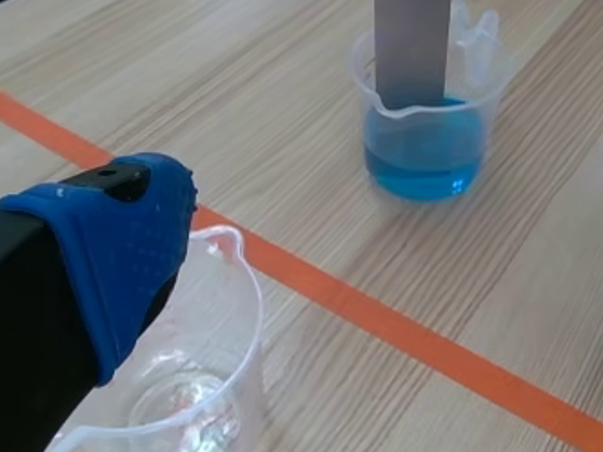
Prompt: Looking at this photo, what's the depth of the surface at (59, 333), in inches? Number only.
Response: 3.6

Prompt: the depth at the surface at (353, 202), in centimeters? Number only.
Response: 44.5

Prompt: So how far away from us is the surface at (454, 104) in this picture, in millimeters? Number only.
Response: 428

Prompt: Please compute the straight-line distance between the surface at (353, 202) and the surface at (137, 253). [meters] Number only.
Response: 0.345

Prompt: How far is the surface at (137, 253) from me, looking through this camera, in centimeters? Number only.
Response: 10.5

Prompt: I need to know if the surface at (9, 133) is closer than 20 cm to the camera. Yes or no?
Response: no

